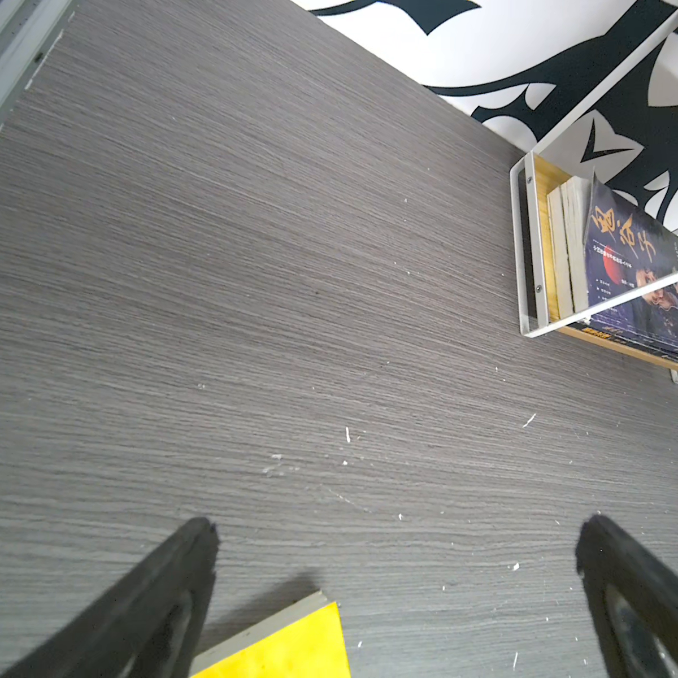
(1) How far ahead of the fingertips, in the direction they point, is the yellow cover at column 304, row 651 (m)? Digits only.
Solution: 0.049
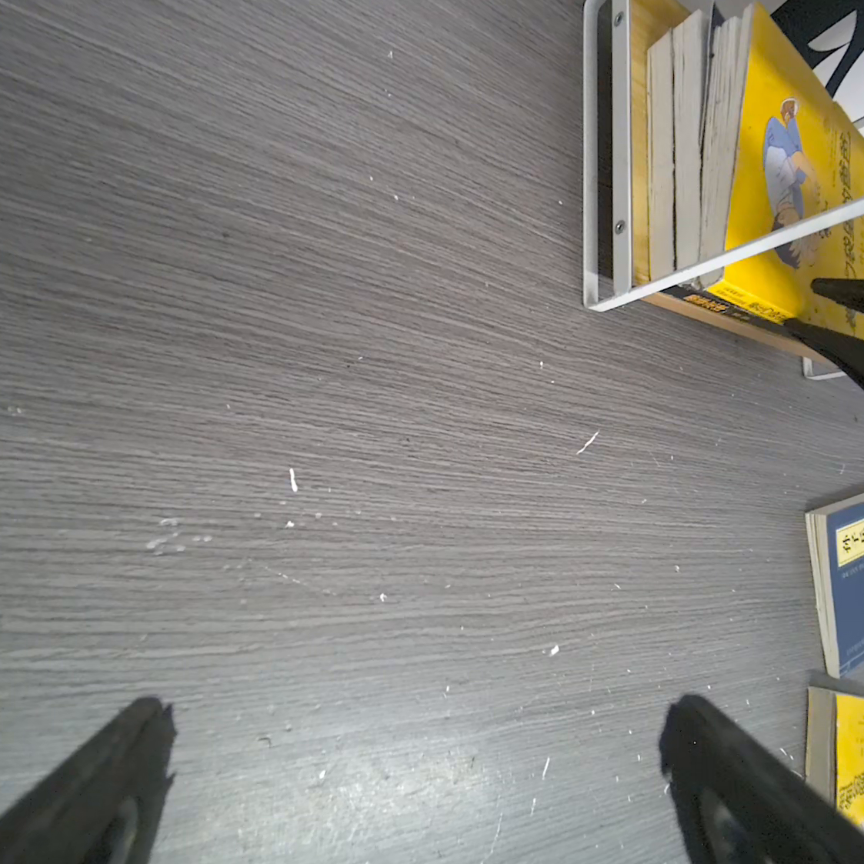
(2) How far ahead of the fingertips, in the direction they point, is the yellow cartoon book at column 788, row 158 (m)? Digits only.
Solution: 0.276
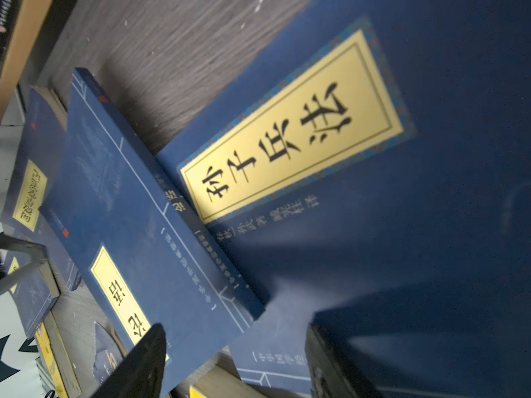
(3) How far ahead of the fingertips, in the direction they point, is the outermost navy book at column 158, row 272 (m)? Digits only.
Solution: 0.046
